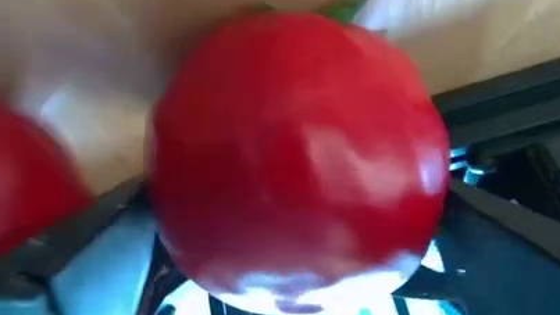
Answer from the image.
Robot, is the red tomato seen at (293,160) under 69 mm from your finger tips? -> yep
